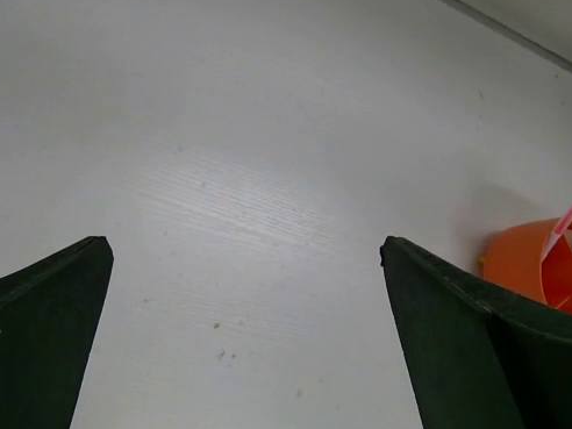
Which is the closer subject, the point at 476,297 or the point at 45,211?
the point at 476,297

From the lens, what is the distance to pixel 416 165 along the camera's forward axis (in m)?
0.566

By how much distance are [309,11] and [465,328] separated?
514 mm

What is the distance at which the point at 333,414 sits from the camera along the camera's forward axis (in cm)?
46.7

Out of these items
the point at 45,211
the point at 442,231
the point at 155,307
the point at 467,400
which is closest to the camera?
the point at 467,400

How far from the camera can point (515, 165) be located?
0.644 m

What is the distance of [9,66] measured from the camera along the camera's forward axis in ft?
1.252

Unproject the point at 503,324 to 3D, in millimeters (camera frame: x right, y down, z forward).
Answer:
(37, 19, 80)

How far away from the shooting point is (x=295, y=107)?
50.3 centimetres

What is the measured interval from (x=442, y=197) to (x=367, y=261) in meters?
0.142

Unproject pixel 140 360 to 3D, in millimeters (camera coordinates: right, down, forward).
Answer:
(-128, 128, 395)

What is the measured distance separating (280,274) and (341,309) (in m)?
0.079

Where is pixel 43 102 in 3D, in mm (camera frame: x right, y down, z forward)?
(-216, -100, 390)

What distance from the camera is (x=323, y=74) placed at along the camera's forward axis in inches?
20.74

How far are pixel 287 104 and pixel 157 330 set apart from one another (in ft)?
0.889

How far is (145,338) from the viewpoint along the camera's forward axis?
0.399 meters

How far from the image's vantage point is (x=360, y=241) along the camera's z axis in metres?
0.513

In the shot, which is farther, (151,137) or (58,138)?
(151,137)

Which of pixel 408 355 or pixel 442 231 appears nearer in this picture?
pixel 408 355

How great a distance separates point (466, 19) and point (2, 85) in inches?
23.59

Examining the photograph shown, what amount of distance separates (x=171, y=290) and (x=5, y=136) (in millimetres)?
196

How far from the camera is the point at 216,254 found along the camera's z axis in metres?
0.439

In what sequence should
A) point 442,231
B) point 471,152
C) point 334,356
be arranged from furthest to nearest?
point 471,152
point 442,231
point 334,356
